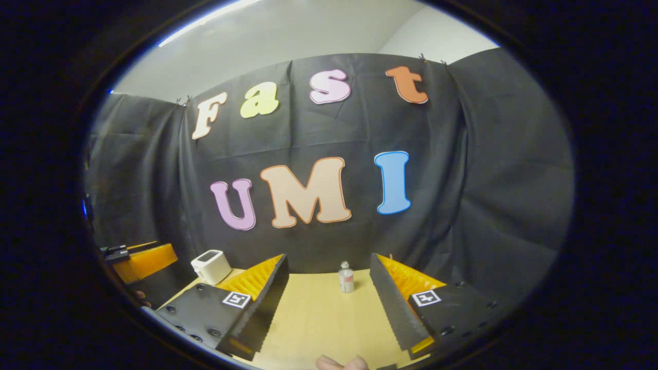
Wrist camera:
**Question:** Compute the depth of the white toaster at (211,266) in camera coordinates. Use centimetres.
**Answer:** That's 58.5 centimetres.

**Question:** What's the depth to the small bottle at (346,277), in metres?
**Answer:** Somewhere near 0.556 metres.

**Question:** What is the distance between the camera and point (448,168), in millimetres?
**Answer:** The depth is 687 millimetres.

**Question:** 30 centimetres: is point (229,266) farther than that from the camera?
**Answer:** Yes

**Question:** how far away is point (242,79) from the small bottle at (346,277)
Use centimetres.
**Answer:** 127.6 centimetres or so.

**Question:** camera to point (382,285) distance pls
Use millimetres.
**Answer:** 102 millimetres or so.

